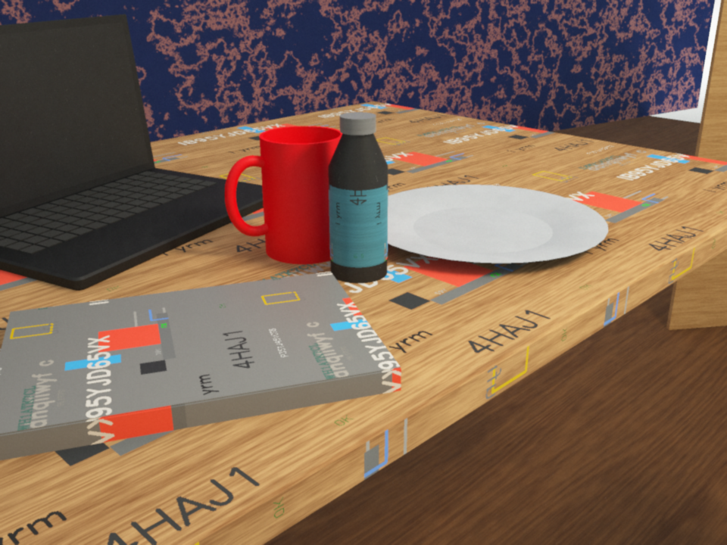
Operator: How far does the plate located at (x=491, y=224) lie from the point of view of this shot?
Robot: 78.8 cm
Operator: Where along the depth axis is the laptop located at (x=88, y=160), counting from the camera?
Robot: 88.4 cm
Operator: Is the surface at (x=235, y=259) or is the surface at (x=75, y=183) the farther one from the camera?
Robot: The surface at (x=75, y=183)
